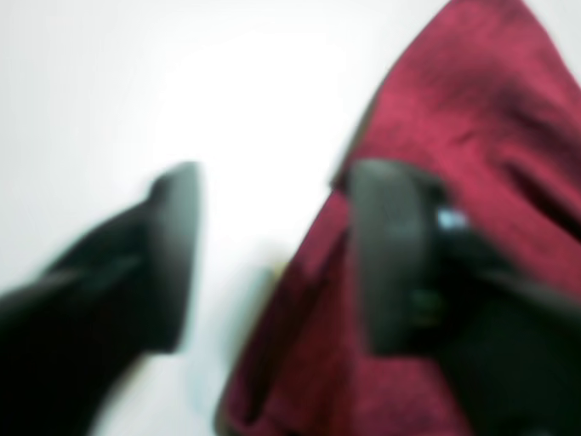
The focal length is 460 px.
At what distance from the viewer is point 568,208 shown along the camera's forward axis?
0.175 metres

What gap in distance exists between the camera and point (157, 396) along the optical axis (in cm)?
13.8

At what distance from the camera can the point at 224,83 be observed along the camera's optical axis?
162mm

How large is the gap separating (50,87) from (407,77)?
0.407 feet

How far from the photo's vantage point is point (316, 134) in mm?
168

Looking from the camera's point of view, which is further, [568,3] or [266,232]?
[568,3]

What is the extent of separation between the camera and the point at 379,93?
0.573ft

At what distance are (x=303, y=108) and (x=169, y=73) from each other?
1.90 inches

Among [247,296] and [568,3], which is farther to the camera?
[568,3]

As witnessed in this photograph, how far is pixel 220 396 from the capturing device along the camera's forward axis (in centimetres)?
14.2

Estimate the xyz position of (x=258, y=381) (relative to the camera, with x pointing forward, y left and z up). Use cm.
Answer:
(14.4, 1.0, -5.1)

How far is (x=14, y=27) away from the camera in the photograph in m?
0.147

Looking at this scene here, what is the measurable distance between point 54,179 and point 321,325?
0.096 m

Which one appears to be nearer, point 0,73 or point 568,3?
point 0,73

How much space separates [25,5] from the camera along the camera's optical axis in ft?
0.489

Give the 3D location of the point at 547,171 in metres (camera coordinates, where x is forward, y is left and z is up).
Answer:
(0.176, -0.097, 0.018)

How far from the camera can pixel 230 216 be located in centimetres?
15.4

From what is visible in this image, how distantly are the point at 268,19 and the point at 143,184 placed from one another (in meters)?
0.078

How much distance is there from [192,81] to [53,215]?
0.063 metres

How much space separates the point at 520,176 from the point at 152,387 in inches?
5.86

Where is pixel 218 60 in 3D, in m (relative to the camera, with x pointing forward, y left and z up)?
(0.163, 0.026, 0.056)
